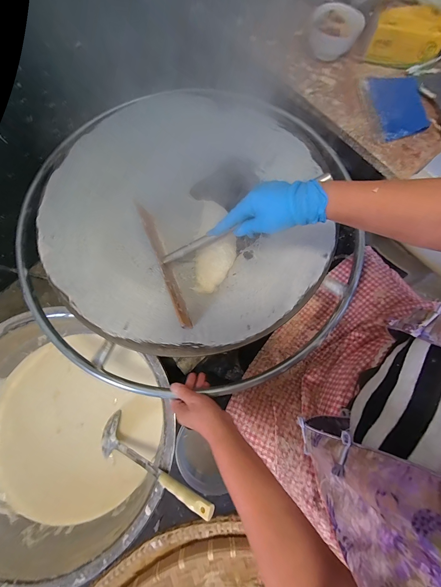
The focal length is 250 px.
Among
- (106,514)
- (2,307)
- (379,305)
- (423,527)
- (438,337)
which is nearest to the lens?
(423,527)

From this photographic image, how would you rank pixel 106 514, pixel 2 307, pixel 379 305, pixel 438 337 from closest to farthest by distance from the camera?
pixel 438 337 < pixel 379 305 < pixel 106 514 < pixel 2 307

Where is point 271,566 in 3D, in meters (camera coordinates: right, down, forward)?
(0.056, 0.297, 0.270)

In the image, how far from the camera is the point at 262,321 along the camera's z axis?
1.431 feet

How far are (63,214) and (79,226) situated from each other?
0.037 m

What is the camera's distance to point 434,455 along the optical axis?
0.195 metres

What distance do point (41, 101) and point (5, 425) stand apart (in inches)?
35.14

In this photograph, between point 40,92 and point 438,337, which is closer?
point 438,337

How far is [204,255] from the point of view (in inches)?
18.10

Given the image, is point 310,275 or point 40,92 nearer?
point 310,275

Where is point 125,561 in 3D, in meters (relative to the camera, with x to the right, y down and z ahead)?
(-0.177, 0.499, 0.459)

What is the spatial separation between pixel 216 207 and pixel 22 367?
26.91 inches

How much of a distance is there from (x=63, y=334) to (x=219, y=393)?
0.522 metres

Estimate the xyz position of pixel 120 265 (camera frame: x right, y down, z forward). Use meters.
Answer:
(-0.184, -0.051, 0.466)

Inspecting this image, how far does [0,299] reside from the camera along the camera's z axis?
1026mm

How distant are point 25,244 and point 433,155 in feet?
2.915

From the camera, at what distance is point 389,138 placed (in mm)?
567

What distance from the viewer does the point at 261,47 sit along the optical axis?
666 millimetres

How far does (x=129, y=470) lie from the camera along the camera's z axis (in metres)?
0.630

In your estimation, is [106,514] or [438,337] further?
[106,514]

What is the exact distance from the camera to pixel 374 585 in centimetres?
19.1

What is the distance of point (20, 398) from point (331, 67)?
1.165 meters

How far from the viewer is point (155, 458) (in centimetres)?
61.9
